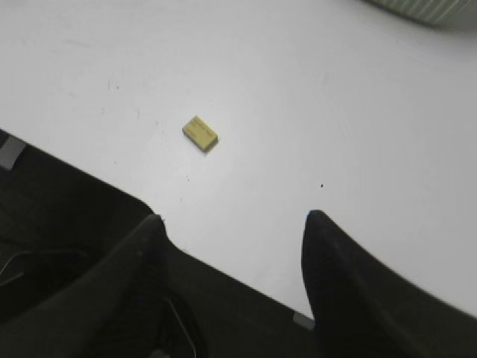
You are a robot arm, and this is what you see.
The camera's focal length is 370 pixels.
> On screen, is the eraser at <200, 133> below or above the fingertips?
Above.
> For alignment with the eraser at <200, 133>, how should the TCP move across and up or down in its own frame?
Left by 3.2 cm / down by 5.0 cm.
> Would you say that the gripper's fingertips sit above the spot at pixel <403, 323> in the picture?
Yes.
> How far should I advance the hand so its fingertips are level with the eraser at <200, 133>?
25.0 cm.
